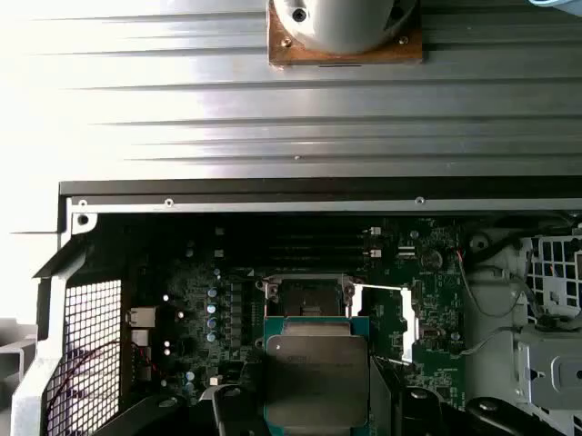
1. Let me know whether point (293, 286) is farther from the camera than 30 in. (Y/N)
N
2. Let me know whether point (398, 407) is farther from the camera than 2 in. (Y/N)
Y
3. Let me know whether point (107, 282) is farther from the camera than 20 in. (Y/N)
N
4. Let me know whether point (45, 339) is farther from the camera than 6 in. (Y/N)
Y
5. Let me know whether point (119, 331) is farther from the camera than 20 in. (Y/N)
N
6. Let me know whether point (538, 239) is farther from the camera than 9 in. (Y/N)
Y
